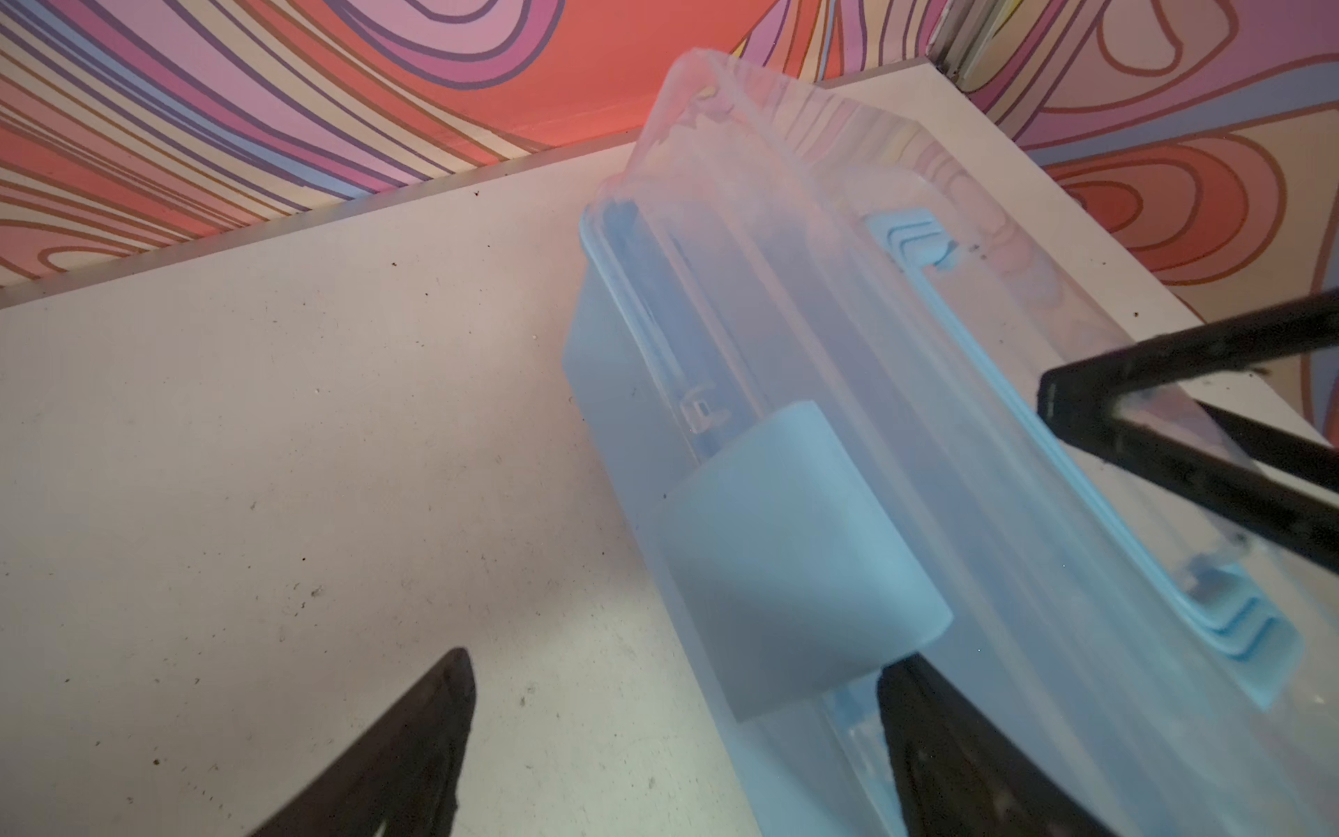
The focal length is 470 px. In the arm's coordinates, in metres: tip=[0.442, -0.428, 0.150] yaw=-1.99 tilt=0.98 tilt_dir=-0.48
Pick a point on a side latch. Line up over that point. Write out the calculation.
Side latch: at (783, 552)
Spot straight below the gripper: (642, 686)
Error right in the image ≈ 0.022 m
Error up in the image ≈ 0.022 m
Image right, in the arm's axes = (cos(yaw), sin(yaw)) = (cos(-1.99), sin(-1.99)) = (-0.407, -0.913)
Image up, in the arm's axes = (-sin(yaw), cos(yaw)) = (0.913, -0.407)
Move = error right × image right + error up × image up = 0.022 × (-0.407, -0.913) + 0.022 × (0.913, -0.407) = (0.011, -0.029) m
Target = tip + move = (0.442, -0.428) + (0.011, -0.029) = (0.453, -0.457) m
Distance to move = √(0.011² + (-0.029)²) = 0.031 m
Lined up before the move (within 0.02 m)? 0.031 ≥ 0.02, so no
